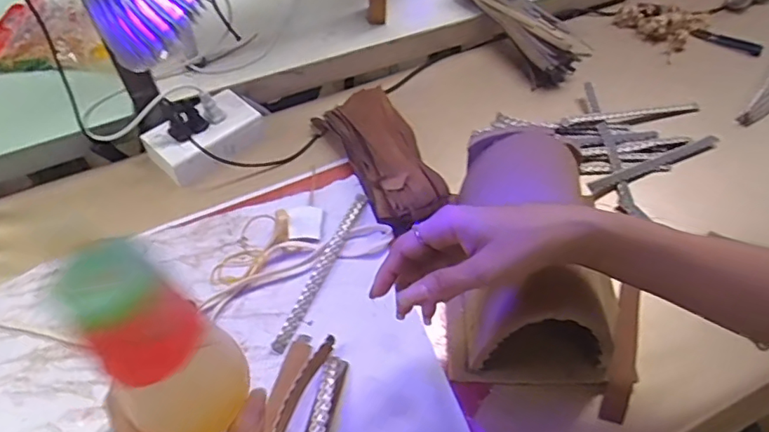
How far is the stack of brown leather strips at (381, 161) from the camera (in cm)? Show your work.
Endpoints: (346, 100), (426, 219)
True span ≈ 16.2 cm
Span in the image = sqrt((426 - 346)^2 + (219 - 100)^2) = 143 px
Focal length ≈ 530 px
Depth = focal length * true span / span in the image = 530 * 16.2 / 143 = 60.0 cm
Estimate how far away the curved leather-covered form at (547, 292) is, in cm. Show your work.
Endpoints: (531, 127), (531, 383)
True span ≈ 23.3 cm
Span in the image = 383 - 127 = 256 px
Depth = focal length * true span / span in the image = 530 * 23.3 / 256 = 48.2 cm
